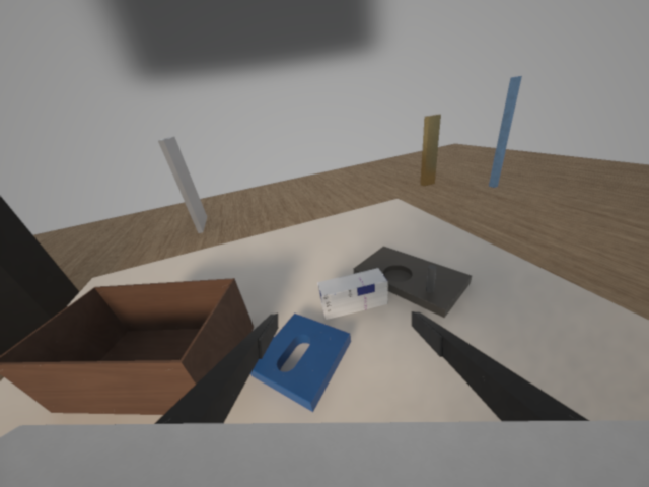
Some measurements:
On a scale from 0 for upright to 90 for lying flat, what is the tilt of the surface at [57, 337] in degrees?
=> 0
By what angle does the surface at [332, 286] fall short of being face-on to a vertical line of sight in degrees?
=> 0
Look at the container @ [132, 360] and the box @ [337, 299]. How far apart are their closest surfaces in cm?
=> 6.8
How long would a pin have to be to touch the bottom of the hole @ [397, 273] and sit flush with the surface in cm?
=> 0.6
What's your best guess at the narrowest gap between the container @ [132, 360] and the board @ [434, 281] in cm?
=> 12.2
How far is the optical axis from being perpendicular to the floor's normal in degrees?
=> 29
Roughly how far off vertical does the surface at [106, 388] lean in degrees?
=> 0
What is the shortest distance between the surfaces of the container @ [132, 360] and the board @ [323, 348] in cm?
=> 1.5
